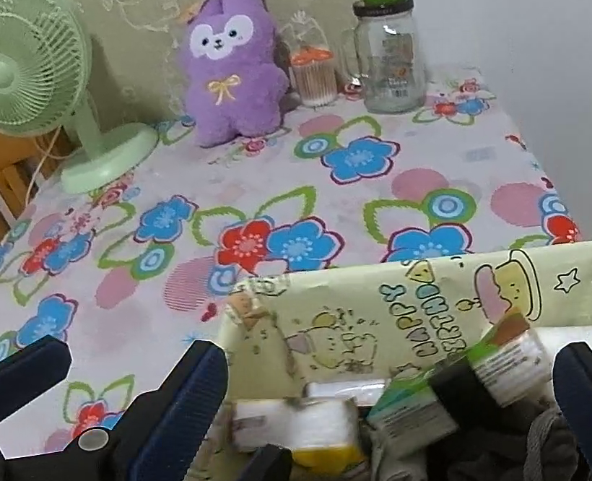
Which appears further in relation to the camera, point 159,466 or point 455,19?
point 455,19

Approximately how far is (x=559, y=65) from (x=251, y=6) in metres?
0.488

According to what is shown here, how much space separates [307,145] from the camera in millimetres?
522

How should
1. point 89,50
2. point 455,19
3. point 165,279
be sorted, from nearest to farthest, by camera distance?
point 165,279
point 89,50
point 455,19

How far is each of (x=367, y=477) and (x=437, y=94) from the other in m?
0.509

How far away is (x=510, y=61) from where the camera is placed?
1.955ft

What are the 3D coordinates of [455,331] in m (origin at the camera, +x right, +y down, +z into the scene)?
(0.080, 0.047, 0.214)

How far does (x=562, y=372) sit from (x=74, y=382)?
363mm

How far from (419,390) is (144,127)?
62.7 centimetres

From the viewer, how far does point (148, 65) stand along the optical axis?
0.665 metres

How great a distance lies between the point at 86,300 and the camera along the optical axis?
407 mm

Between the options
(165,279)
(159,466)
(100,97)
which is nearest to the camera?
(159,466)

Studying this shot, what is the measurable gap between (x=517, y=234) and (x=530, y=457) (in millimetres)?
238

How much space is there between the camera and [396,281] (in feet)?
0.656

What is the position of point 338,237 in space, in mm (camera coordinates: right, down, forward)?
(37, -3, 380)

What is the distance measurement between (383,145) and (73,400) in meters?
0.402

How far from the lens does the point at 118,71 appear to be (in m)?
0.673

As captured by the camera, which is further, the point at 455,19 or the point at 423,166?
the point at 455,19

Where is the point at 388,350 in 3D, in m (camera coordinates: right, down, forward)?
(0.048, 0.059, 0.227)

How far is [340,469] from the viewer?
0.152m

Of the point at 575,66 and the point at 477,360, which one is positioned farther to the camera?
the point at 575,66

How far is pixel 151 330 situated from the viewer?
35.5 centimetres

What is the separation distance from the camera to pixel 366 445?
160 millimetres
